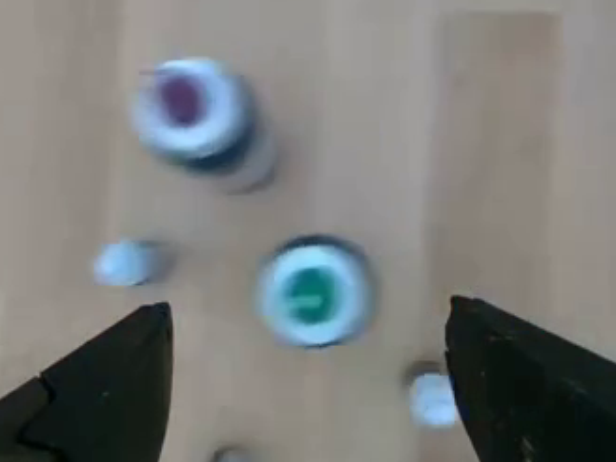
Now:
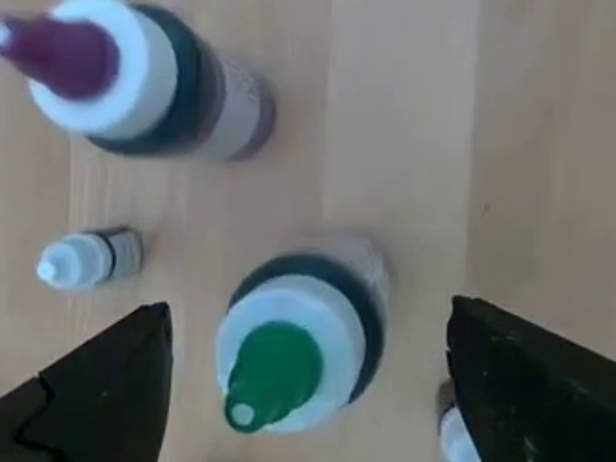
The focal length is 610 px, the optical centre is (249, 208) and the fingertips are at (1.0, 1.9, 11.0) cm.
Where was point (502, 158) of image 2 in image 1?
[446, 192]
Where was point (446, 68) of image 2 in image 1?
[405, 126]
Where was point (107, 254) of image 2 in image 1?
[150, 257]
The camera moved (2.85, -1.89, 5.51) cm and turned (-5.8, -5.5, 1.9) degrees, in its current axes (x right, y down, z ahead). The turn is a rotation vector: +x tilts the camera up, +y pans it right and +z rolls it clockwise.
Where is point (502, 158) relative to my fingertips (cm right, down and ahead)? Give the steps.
Match in image 1: (446, 192)
Lens distortion: small
Corrected for the turn = (446, 192) rotated by (5.8, 5.5, -1.9) degrees = (513, 120)
Shift in y = 120 - 158 = -38 px
Pixels from centre = 120 - 208 = -88 px
Depth = (focal length * move down - pixels from centre * move ahead) / shift = (610 * (-1.89) - (-88) * 5.51) / (-38) = (-1152.9 - (-484.88)) / (-38) = -668.02 / (-38) = 17.6 cm
Right of the camera = (x - centre x) * depth / focal length = (502 - 249) * 17.6 / 610 = 7.3 cm
Down from the camera = (y - centre y) * depth / focal length = (158 - 208) * 17.6 / 610 = -1.4 cm
From the fingertips = (right, down, depth) - fingertips = (7.3, -1.4, 17.6) - (1.0, 1.9, 11.0) = (6.3, -3.3, 6.6) cm
Would the fingertips close on that exact spot? no
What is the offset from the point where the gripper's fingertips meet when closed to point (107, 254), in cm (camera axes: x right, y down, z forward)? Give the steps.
Match in image 1: (150, 257)
Lens distortion: small
Corrected for the turn = (150, 257) rotated by (5.8, 5.5, -1.9) degrees = (210, 197)
Shift in x = 210 - 107 = 103 px
Pixels from centre = 210 - 249 = -39 px
Depth = (focal length * move right - pixels from centre * move ahead) / shift = (610 * 2.85 - (-39) * 5.51) / 103 = (1738.5 - (-214.89)) / 103 = 1953.39 / 103 = 19.0 cm
Right of the camera = (x - centre x) * depth / focal length = (107 - 249) * 19.0 / 610 = -4.4 cm
Down from the camera = (y - centre y) * depth / focal length = (254 - 208) * 19.0 / 610 = 1.4 cm
From the fingertips = (right, down, depth) - fingertips = (-4.4, 1.4, 19.0) - (1.0, 1.9, 11.0) = (-5.4, -0.5, 8.0) cm
Would the fingertips close on that exact spot? no
